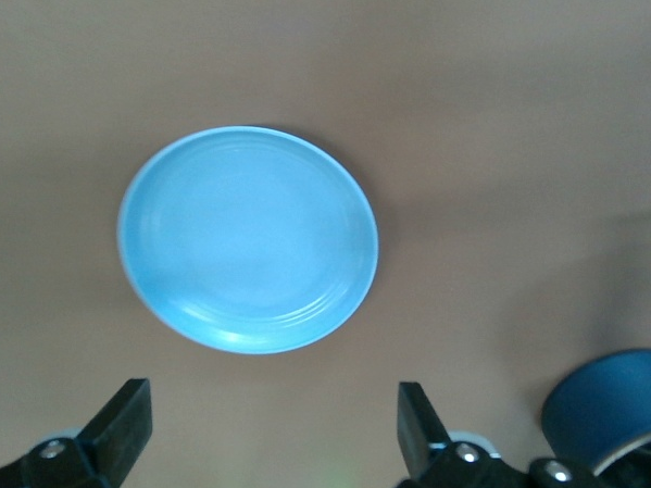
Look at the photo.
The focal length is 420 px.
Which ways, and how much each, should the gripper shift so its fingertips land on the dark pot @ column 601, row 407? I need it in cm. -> 27.6 cm right / 11.4 cm down / 19.3 cm forward.
